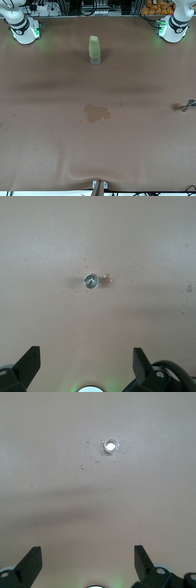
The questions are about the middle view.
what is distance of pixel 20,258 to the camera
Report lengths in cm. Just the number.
63.0
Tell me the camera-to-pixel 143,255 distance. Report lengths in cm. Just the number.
61.4
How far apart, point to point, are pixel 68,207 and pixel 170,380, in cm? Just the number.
63.9
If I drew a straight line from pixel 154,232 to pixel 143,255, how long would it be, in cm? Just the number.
9.2
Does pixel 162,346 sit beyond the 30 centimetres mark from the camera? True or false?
true
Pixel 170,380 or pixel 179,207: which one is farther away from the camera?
pixel 179,207
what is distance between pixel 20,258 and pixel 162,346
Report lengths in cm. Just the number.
69.4
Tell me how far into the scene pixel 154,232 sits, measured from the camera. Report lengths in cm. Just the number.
59.8
